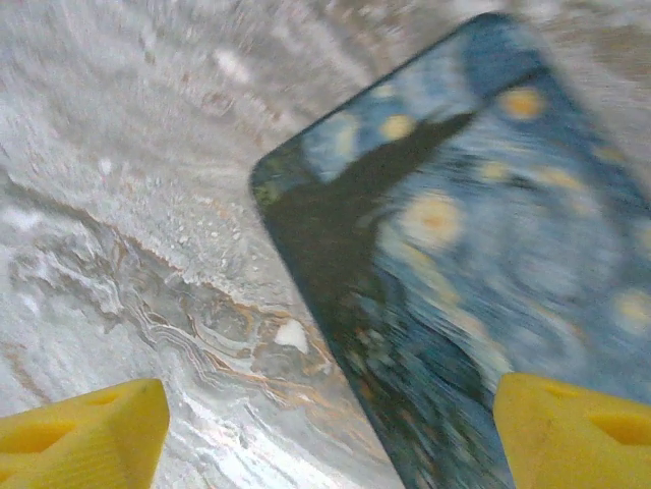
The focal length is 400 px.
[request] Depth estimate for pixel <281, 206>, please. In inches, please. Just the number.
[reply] 6.6
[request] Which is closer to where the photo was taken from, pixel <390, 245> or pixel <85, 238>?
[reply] pixel <390, 245>
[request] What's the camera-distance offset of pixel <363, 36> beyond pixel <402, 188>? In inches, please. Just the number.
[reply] 3.3
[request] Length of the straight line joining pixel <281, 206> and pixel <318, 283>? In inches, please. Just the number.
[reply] 1.4
